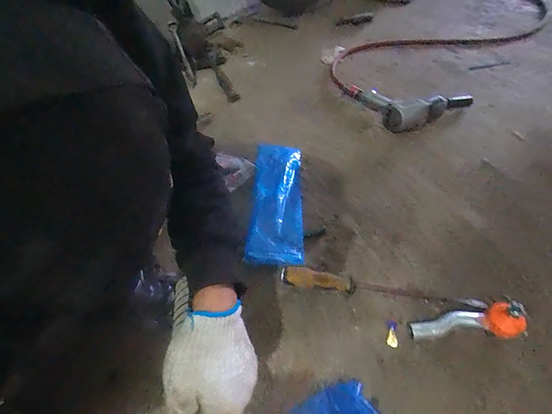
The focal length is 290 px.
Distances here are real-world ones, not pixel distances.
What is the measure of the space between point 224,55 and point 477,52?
2.843ft

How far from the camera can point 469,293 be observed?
1.481ft

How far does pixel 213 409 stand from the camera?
0.240 m

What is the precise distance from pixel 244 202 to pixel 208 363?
1.353ft

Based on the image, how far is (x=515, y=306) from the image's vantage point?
371mm

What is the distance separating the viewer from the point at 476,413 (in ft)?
1.190

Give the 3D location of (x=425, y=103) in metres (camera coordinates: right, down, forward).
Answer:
(0.370, -0.255, 0.709)

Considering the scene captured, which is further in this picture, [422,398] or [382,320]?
[382,320]

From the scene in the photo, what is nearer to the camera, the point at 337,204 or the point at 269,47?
the point at 337,204

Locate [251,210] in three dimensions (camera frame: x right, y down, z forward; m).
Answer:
(-0.052, 0.008, 0.606)

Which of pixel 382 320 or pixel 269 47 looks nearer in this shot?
pixel 382 320

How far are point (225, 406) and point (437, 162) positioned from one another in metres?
0.648

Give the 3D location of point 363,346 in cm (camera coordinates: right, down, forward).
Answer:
(13.2, 21.0, 43.2)

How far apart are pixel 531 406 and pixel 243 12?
5.573 feet

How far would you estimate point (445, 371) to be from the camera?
0.393 m

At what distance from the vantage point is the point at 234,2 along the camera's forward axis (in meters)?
1.444

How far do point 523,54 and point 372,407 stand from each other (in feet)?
2.997

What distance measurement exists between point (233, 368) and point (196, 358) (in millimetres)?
36

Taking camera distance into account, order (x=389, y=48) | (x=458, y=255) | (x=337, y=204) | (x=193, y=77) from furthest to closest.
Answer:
(x=389, y=48), (x=193, y=77), (x=337, y=204), (x=458, y=255)

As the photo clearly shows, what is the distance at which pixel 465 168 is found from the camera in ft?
2.038

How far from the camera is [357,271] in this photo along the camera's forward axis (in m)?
0.510

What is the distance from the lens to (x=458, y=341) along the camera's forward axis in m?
0.408

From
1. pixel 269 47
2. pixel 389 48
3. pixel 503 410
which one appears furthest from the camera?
pixel 269 47
